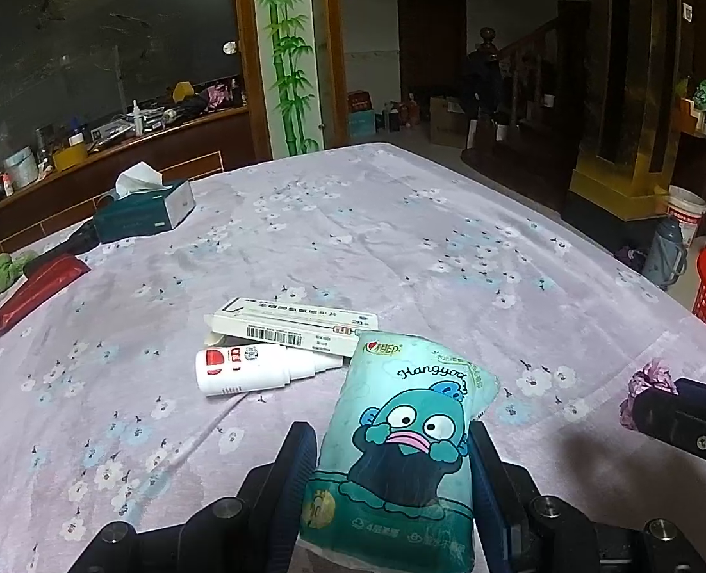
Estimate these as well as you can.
The distance between the camera and the small white bottle at (257, 367) comes out to 0.231 m.
The z-distance from the camera to the teal tissue box at (145, 211) is 0.487 m.
The small white bottle at (257, 367) and the white medicine box at (289, 326) are 0.032 m apart.
The picture puts the white medicine box at (289, 326) at a depth of 0.239 m.
The Euclidean distance from the teal tissue box at (145, 211) to the teal tissue pack at (402, 461) measures 0.521 m.
